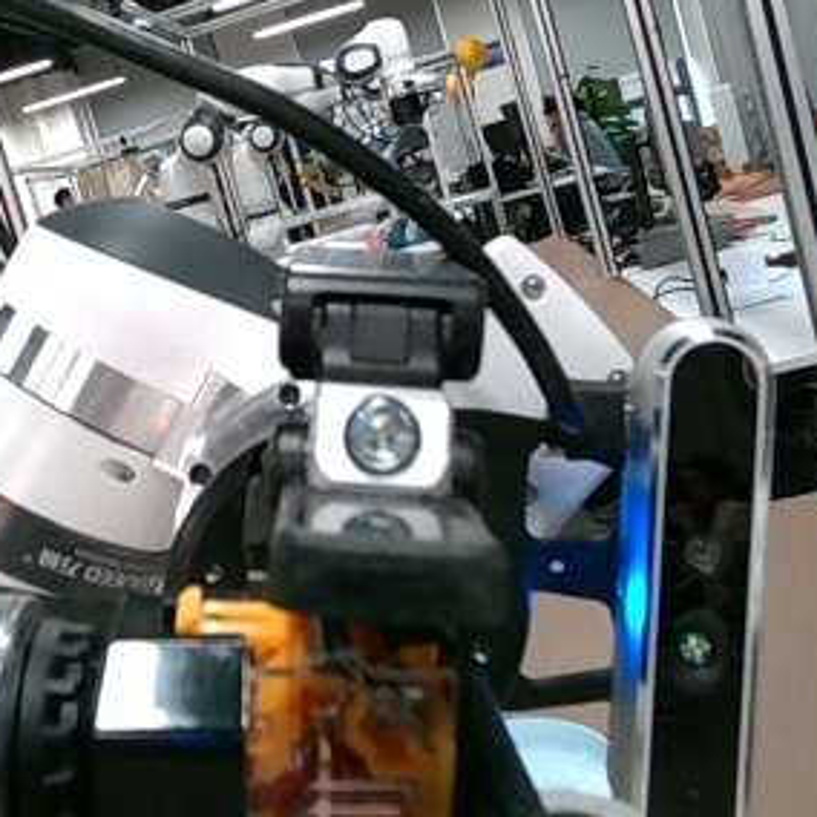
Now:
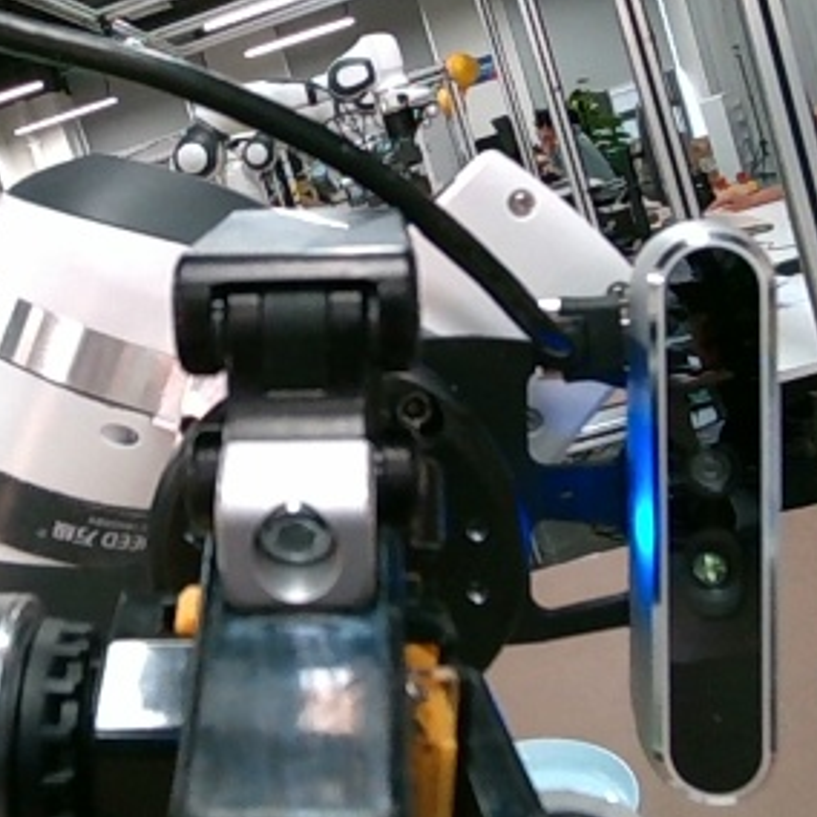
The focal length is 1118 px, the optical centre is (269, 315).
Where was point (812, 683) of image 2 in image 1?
[795, 669]
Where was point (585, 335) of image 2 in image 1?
moved
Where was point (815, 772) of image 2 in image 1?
[794, 755]
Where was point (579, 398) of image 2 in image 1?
moved
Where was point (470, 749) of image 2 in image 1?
on the gripper
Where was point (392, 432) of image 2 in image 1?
moved
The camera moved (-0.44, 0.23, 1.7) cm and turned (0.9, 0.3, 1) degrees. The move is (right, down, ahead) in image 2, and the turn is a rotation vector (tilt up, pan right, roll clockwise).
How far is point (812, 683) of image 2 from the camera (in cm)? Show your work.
Same point in image 1: (795, 669)
Lens distortion: small
Corrected for the turn = (795, 669) rotated by (-0.9, -0.3, -1) degrees = (797, 678)
Parallax in x = 797 - 812 = -15 px
Pixels from centre = 797 - 269 = 528 px
Depth = (focal length · move right - pixels from centre · move ahead) / parallax = (1118 · (-0.44) - 528 · 1.7) / (-15) = (-491.92 - 897.6) / (-15) = -1389.52 / (-15) = 92.6 cm
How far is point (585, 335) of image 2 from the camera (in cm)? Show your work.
Same point in image 1: it moved, so can't triangulate
Depth by eye ≈ 20.3 cm
